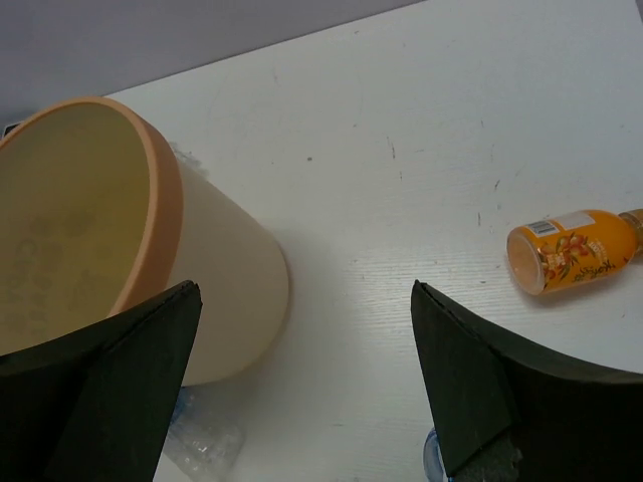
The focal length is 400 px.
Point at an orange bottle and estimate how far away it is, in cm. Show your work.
Pixel: (577, 248)
Edges: (570, 214), (587, 281)
Size in the image = √((587 − 570)² + (281 − 214)²) = 69 px
True size ≈ 5.8 cm
Distance from the camera = focal length × true size ÷ size in the image = 400 × 5.8 ÷ 69 = 33.6 cm
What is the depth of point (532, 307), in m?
0.378
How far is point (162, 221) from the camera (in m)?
0.253
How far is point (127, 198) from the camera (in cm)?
43.8
